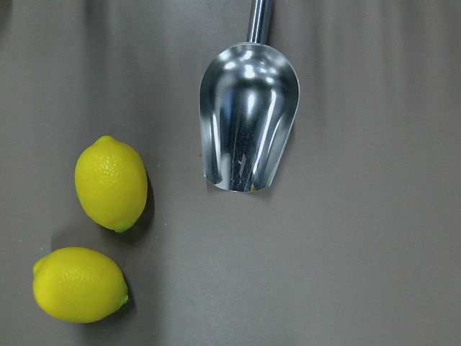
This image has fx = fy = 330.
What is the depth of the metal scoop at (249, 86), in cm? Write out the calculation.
True span ≈ 16.8 cm
Endpoints: (249, 23), (249, 191)
Span in pixels = 191 - 23 = 168 px
Depth = focal length × true span / span in pixels = 330 × 16.8 / 168 = 33.0 cm
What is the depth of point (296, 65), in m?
0.36
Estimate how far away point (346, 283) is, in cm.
37.2
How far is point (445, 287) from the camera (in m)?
0.38
